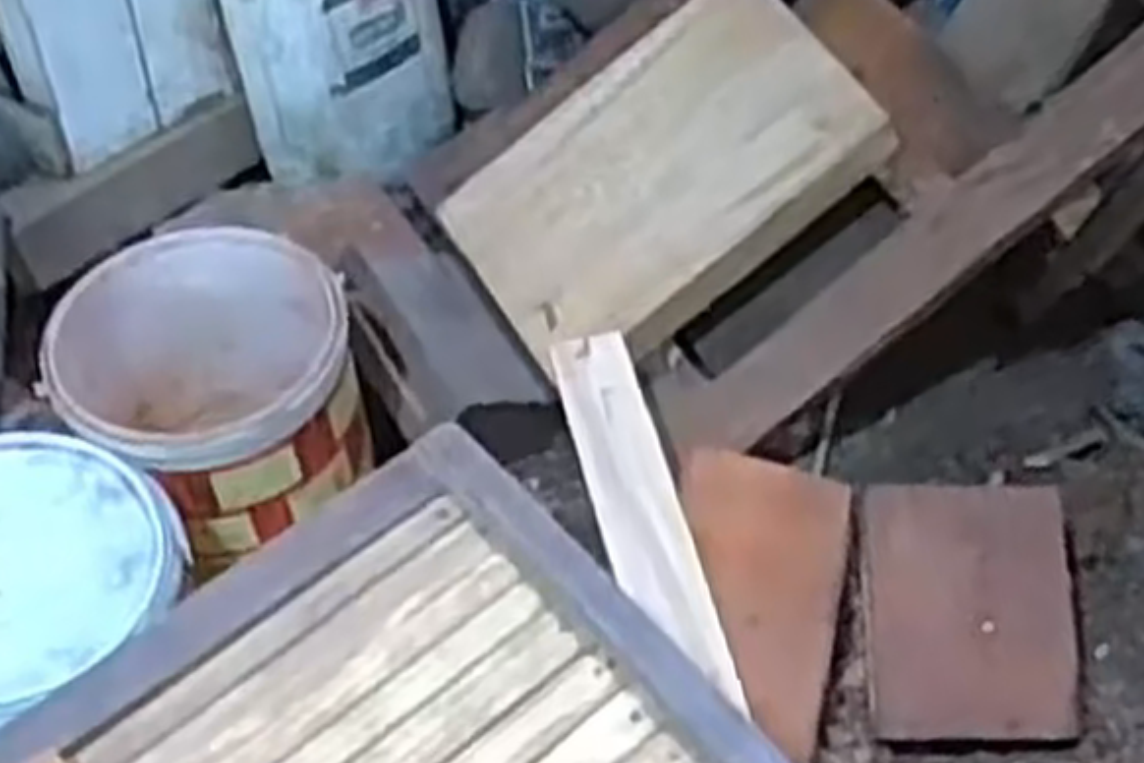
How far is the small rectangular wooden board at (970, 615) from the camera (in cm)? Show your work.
Edges: (970, 485), (970, 746)
Physical size ≈ 16.0 cm
Size in the image = 746 - 485 = 261 px
Focal length ≈ 1560 px
Distance from the camera = focal length × physical size / size in the image = 1560 × 16.0 / 261 = 95.6 cm
